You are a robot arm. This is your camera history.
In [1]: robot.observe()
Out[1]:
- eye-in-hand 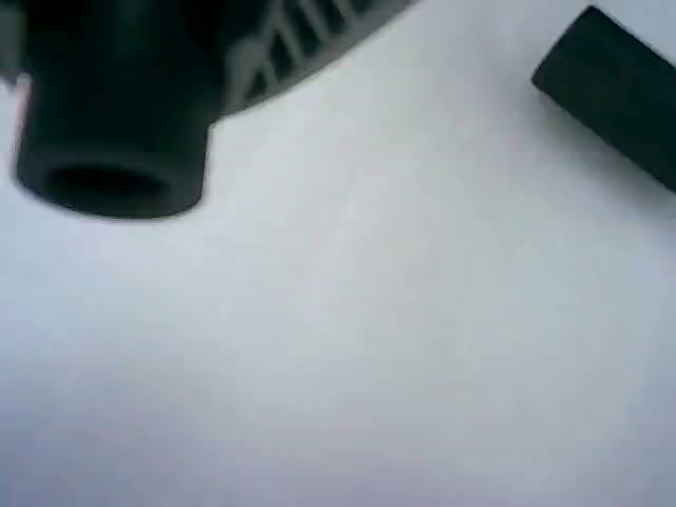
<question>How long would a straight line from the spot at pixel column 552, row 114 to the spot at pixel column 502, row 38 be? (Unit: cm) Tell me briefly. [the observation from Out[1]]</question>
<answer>Around 3.1 cm.</answer>
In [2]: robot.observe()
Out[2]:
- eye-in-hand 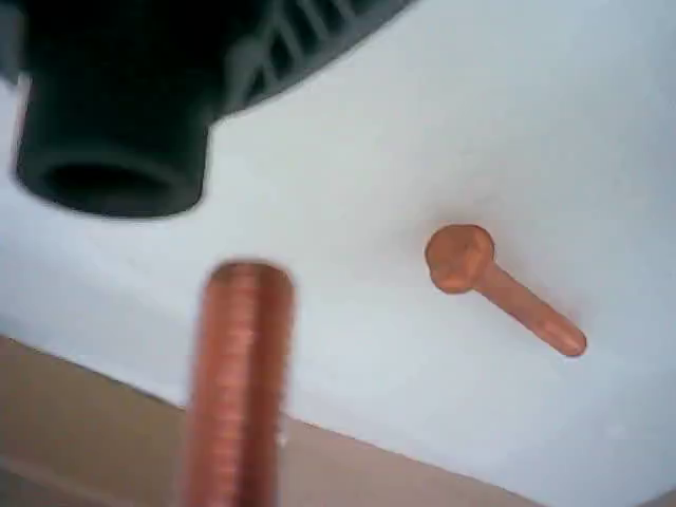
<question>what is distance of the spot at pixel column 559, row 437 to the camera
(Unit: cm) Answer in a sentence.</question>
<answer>It's roughly 30.1 cm from the lens.</answer>
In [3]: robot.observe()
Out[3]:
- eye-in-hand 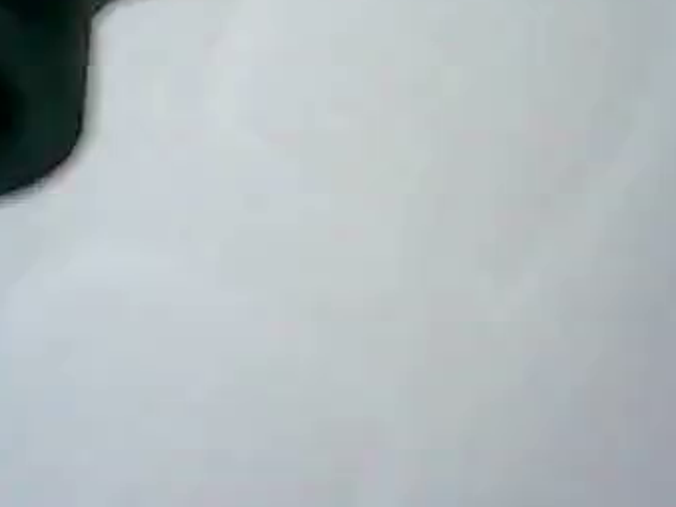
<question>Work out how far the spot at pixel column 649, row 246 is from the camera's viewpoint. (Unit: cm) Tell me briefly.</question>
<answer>26.8 cm, roughly.</answer>
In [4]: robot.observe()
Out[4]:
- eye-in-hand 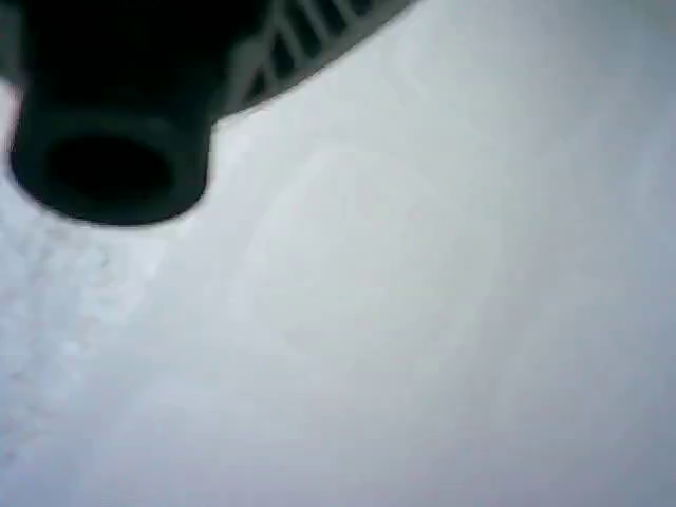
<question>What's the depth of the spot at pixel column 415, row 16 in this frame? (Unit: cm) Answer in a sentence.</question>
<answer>That's 24.9 cm.</answer>
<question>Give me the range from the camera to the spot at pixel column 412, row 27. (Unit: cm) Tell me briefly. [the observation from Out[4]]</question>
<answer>Approximately 24.9 cm.</answer>
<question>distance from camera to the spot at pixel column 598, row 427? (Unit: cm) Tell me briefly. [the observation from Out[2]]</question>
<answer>30.3 cm, roughly.</answer>
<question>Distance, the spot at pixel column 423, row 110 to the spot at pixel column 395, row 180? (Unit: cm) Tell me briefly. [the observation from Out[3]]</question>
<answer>Looks like 2.1 cm.</answer>
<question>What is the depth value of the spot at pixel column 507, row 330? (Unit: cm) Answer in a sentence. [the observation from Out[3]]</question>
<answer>It's 26.7 cm away.</answer>
